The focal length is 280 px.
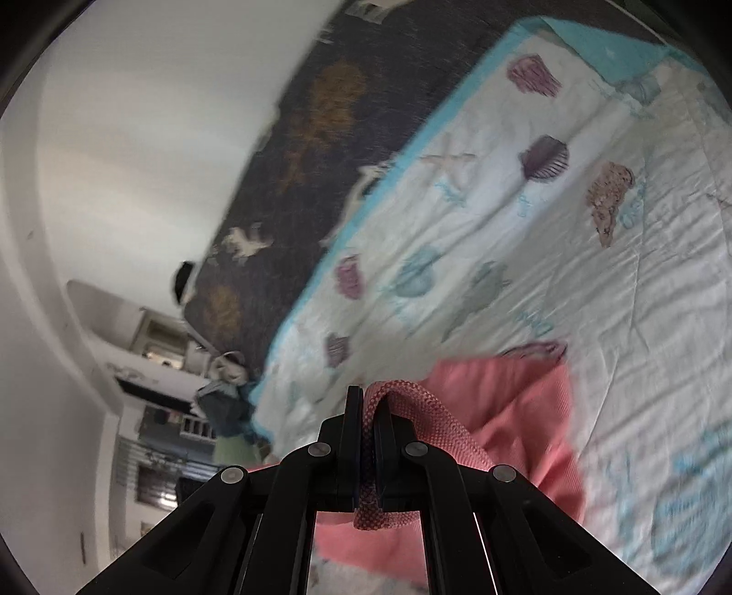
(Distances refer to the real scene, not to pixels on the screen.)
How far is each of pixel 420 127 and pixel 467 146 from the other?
115mm

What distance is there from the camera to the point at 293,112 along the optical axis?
2.068ft

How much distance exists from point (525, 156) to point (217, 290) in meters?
1.174

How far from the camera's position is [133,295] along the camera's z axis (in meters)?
1.314

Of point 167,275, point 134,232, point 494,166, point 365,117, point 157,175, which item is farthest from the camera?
point 167,275

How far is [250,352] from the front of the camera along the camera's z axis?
108.6 centimetres

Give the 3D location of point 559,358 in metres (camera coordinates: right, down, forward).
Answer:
(0.158, 0.033, 0.193)

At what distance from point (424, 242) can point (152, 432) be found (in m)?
4.522

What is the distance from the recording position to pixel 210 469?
3278 millimetres

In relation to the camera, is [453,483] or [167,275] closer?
[453,483]

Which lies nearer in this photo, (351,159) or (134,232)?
(351,159)

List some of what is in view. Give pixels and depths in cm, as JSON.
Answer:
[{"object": "bed", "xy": [595, 284], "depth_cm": 19.0}]

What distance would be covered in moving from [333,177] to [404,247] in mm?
284

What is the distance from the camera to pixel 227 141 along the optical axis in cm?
76.9

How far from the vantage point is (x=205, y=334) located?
4.075 feet

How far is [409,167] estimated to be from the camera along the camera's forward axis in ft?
1.493

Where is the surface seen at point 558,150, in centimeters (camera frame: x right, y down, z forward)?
(26.3, -23.1, 27.2)

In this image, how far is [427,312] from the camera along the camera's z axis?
443 millimetres
